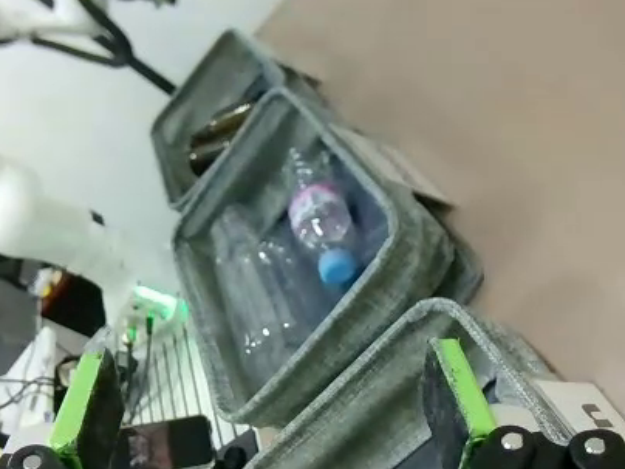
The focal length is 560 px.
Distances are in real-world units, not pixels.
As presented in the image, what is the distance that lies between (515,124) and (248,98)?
18.20 inches

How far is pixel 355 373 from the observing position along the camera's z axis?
0.360m

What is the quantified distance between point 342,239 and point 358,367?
0.636 feet

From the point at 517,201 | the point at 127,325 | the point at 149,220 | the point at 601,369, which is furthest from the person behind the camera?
the point at 149,220

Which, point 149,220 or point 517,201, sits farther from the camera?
point 149,220

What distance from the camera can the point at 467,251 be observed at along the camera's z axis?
449mm

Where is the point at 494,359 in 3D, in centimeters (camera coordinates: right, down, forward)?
(10.0, 6.9, 29.6)

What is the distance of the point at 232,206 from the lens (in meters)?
0.610

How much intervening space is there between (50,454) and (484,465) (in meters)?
0.079

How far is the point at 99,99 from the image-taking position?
52.70 inches

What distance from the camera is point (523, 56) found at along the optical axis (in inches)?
19.49

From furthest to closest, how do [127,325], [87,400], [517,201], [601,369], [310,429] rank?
[127,325] > [517,201] > [310,429] > [601,369] > [87,400]

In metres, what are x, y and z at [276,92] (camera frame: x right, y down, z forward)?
(-0.036, -0.145, 0.561)

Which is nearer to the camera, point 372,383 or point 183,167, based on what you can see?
point 372,383

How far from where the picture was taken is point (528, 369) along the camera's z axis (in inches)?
12.05

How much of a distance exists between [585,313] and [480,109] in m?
0.232

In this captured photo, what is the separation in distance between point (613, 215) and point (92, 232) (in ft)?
2.574

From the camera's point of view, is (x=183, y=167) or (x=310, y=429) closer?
(x=310, y=429)

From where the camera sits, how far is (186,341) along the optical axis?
0.896 meters

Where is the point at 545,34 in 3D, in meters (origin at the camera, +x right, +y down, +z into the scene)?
(0.226, -0.185, 0.486)

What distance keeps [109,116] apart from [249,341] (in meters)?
1.066

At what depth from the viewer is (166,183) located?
0.747 metres

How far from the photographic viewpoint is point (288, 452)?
0.386 meters
